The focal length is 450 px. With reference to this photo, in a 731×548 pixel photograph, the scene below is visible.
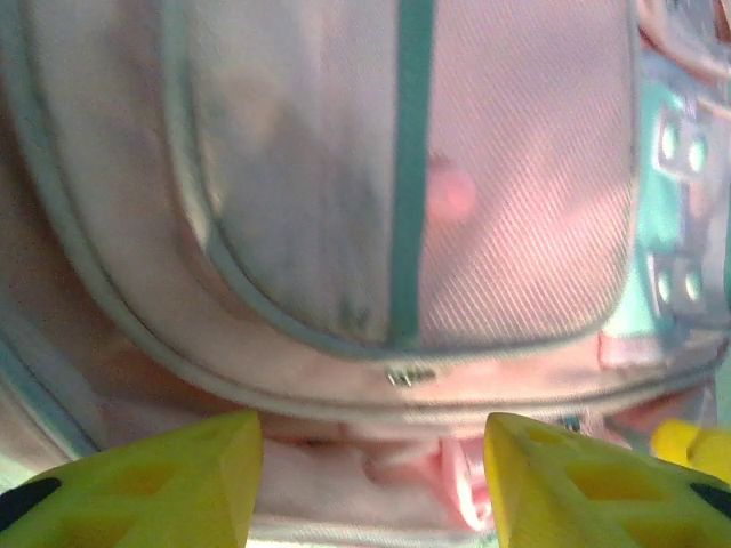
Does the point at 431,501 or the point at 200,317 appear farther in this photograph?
the point at 431,501

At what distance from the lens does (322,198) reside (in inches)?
4.04

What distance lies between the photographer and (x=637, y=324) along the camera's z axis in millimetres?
169

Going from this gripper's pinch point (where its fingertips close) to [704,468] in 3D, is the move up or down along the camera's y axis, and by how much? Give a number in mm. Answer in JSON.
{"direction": "down", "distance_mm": 28}

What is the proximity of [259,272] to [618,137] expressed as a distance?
0.407ft

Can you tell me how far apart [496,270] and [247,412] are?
0.075 metres

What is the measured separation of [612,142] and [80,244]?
153mm

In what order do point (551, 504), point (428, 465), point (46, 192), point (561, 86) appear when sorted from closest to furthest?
1. point (551, 504)
2. point (46, 192)
3. point (561, 86)
4. point (428, 465)

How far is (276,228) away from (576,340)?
0.097 m

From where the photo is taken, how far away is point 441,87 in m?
0.118

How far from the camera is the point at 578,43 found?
140 millimetres

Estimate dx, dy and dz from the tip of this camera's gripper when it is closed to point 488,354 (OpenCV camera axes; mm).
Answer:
(32, -12, 28)

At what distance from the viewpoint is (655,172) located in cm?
17.5

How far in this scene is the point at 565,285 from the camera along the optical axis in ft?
0.439

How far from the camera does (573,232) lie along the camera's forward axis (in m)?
0.136

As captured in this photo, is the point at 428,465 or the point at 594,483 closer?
the point at 594,483

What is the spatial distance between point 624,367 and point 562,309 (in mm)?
67

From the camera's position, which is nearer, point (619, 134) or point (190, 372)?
point (190, 372)

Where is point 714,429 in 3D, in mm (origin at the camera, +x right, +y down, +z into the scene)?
(116, 52, 146)

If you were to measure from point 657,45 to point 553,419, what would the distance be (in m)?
0.153

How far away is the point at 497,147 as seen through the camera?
0.411 ft

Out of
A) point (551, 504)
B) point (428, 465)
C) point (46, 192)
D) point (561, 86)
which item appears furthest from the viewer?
point (428, 465)

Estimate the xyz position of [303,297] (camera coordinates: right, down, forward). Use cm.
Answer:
(-1.4, 0.5, 10.1)

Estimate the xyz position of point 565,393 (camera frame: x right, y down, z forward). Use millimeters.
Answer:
(75, 45, 165)

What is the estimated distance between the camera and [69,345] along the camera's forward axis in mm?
100

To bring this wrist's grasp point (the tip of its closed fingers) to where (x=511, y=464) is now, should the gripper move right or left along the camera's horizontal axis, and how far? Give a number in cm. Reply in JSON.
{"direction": "right", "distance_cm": 2.4}

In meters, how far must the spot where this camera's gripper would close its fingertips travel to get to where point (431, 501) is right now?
0.076
